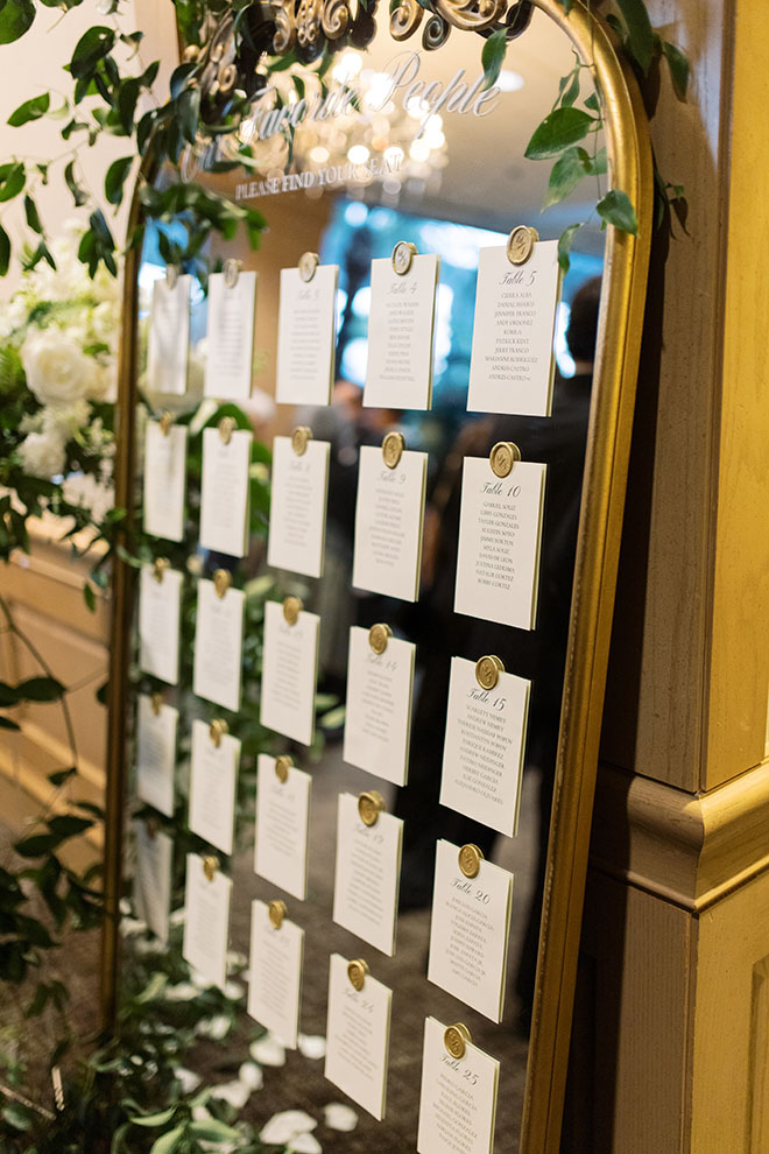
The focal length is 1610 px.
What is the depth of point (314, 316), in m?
1.739
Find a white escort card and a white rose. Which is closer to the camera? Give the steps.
White escort card: pixel (470, 931), depth ≈ 159.4 cm
White rose: pixel (57, 367), depth ≈ 191.9 cm
Comparison: 159.4 < 191.9
Closer to the camera: white escort card
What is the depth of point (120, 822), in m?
2.127
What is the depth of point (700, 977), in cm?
151.1
